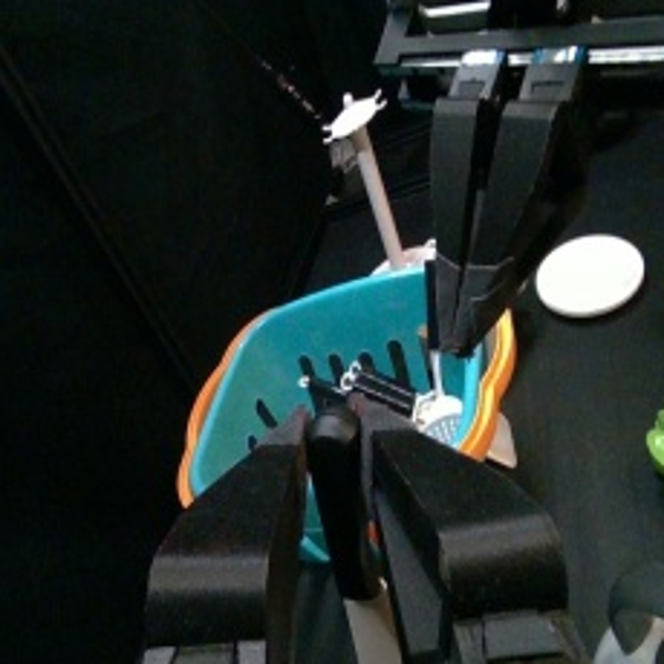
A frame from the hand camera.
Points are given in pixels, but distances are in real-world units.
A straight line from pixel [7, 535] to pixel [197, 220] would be 31 centimetres long.
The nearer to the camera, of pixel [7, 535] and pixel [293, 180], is pixel [7, 535].
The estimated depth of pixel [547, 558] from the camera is 7 centimetres.
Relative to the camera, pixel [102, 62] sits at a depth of 44 centimetres.
